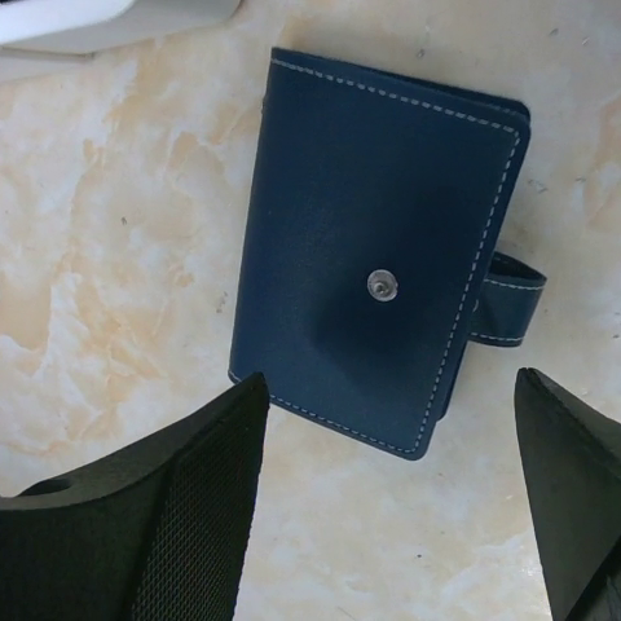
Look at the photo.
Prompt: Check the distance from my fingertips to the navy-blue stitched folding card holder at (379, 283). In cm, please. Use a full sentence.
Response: From the fingertips, the distance to the navy-blue stitched folding card holder at (379, 283) comes to 2.7cm.

